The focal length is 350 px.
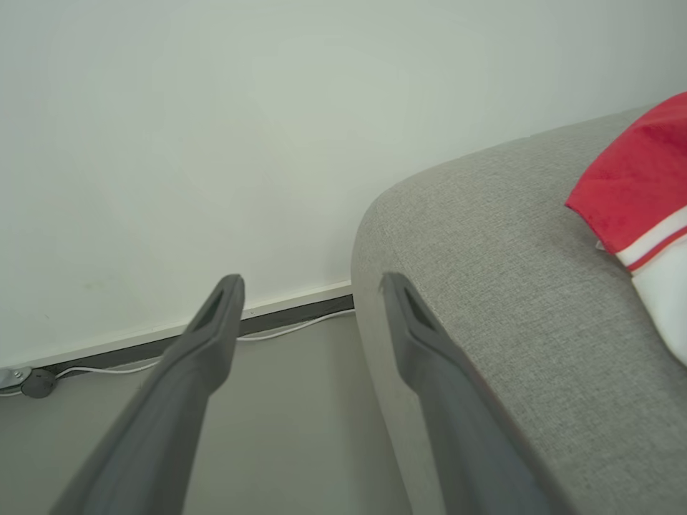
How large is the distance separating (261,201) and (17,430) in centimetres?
67.2

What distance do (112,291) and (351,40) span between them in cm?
58.1

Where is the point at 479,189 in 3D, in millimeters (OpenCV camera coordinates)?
(119, -60, 328)

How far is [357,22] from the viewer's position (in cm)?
44.5

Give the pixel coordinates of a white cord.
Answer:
(128,371)

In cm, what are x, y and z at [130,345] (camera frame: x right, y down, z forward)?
(-43.8, 18.3, 68.2)

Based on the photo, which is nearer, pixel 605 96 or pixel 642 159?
pixel 642 159

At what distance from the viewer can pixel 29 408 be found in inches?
25.67

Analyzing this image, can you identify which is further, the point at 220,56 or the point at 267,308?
the point at 267,308

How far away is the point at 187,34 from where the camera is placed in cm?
41.3

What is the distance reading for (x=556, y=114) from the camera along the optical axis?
566 mm

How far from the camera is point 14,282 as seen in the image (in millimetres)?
565

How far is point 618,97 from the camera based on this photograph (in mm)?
567

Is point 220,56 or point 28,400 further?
point 28,400

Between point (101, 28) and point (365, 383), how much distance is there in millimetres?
607

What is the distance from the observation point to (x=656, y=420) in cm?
15.6

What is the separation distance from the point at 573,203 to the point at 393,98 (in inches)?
13.93

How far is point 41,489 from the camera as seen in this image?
50.8 centimetres
